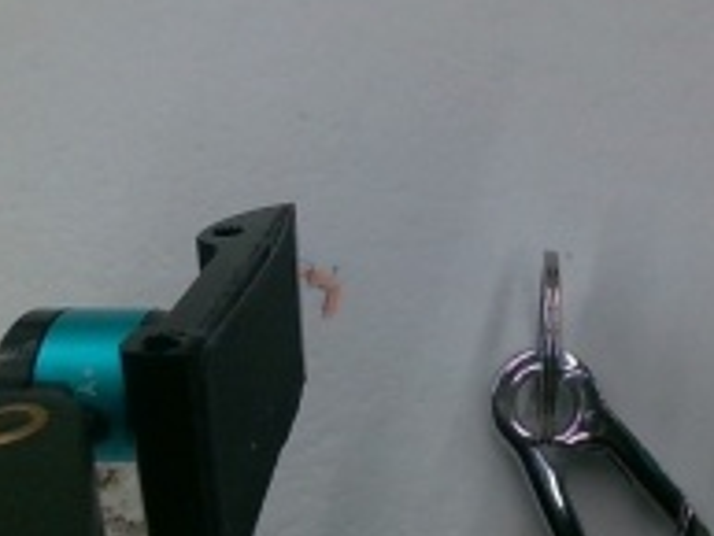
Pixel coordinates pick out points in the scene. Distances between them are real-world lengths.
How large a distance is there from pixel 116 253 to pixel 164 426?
91 millimetres

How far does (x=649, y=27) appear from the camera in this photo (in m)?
0.16

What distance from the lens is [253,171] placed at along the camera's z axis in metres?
0.16

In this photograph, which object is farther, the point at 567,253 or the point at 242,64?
the point at 242,64

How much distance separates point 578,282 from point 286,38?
0.08 metres

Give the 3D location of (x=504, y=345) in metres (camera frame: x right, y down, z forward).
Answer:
(0.027, 0.014, 0.143)

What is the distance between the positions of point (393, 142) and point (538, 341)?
0.05 metres

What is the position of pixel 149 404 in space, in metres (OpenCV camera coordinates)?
(-0.017, 0.012, 0.072)

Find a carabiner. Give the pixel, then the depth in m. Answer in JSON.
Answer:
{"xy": [604, 497], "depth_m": 0.134}

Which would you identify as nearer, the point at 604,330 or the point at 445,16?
the point at 604,330

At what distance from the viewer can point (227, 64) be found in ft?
0.55

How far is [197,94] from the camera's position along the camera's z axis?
16.6 centimetres

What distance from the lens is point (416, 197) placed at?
0.15 m

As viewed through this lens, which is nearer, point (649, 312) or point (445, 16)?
point (649, 312)

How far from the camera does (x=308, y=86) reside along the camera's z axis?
16.5 cm

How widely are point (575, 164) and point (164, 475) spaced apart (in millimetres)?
107

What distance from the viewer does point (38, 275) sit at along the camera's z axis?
157 mm

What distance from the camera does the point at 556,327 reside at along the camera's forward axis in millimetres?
140
